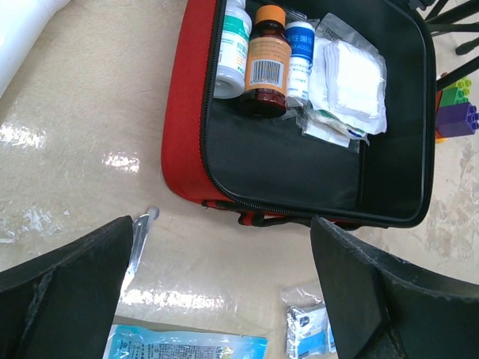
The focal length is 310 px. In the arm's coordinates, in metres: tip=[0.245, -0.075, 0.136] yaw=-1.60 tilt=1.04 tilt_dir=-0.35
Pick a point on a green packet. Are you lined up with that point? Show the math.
Green packet: pixel (130, 342)
Where the gripper would land if lowered straight down: (155, 215)
Offset right in the picture ≈ -0.018 m
Offset up in the picture ≈ -0.094 m
Picture right, in the arm's axes = (cos(yaw), sin(yaw)) = (cos(-1.60), sin(-1.60)) = (-0.029, -1.000)
Picture up, in the arm's axes = (-sin(yaw), cos(yaw)) = (1.000, -0.029)
Move = offset right × picture right + offset up × picture up = -0.018 × (-0.029, -1.000) + (-0.094) × (1.000, -0.029) = (-0.093, 0.021) m
New position = tip + move = (0.245, -0.075) + (-0.093, 0.021) = (0.152, -0.054) m
Length of the move = √((-0.093)² + 0.021²) = 0.095 m
Lined up (within 0.02 m)? 0.095 ≥ 0.02, so no
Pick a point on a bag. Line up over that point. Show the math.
Bag: pixel (254, 168)
Where the gripper would land if lowered straight down: (155, 215)
Offset right in the picture ≈ 0.094 m
Offset up in the picture ≈ 0.045 m
Picture right, in the arm's axes = (cos(yaw), sin(yaw)) = (cos(-1.60), sin(-1.60)) = (-0.029, -1.000)
Picture up, in the arm's axes = (-sin(yaw), cos(yaw)) = (1.000, -0.029)
Move = offset right × picture right + offset up × picture up = 0.094 × (-0.029, -1.000) + 0.045 × (1.000, -0.029) = (0.042, -0.095) m
New position = tip + move = (0.245, -0.075) + (0.042, -0.095) = (0.287, -0.170) m
Length of the move = √(0.042² + (-0.095)²) = 0.104 m
Lined up before the move (within 0.02 m)? 0.104 ≥ 0.02, so no
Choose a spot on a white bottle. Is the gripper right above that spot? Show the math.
White bottle: pixel (229, 81)
Where the gripper would land if lowered straight down: (155, 215)
Offset right in the picture ≈ 0.044 m
Offset up in the picture ≈ 0.107 m
Picture right, in the arm's axes = (cos(yaw), sin(yaw)) = (cos(-1.60), sin(-1.60)) = (-0.029, -1.000)
Picture up, in the arm's axes = (-sin(yaw), cos(yaw)) = (1.000, -0.029)
Move = offset right × picture right + offset up × picture up = 0.044 × (-0.029, -1.000) + 0.107 × (1.000, -0.029) = (0.106, -0.047) m
New position = tip + move = (0.245, -0.075) + (0.106, -0.047) = (0.351, -0.122) m
Length of the move = √(0.106² + (-0.047)²) = 0.116 m
Lined up (within 0.02 m)? 0.116 ≥ 0.02, so no
